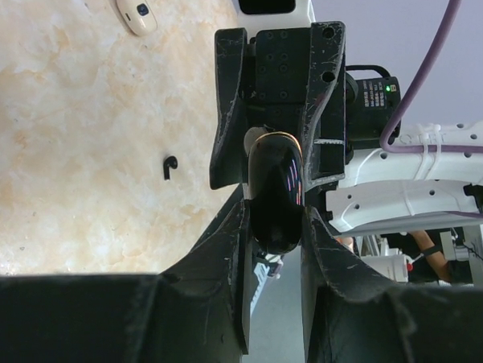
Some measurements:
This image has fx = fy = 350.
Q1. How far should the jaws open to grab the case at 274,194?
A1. Best guess: 2.1 cm.

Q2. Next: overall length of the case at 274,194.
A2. It's about 4.9 cm long.

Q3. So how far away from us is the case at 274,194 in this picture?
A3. Roughly 13.2 cm from the viewpoint.

